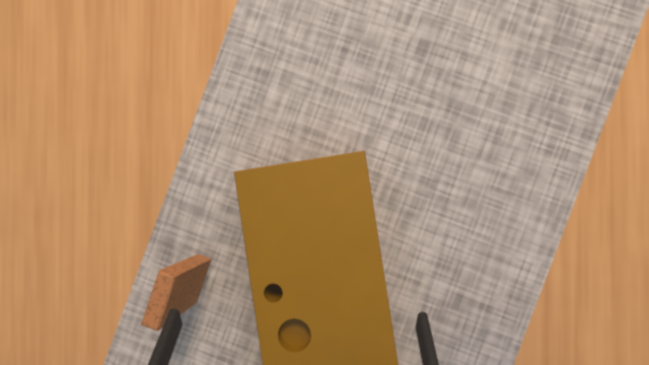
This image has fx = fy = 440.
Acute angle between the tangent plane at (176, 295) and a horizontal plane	90 degrees
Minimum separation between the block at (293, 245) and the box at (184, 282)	25 mm
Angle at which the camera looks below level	86 degrees
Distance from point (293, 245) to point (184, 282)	54 mm
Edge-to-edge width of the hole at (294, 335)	17 mm
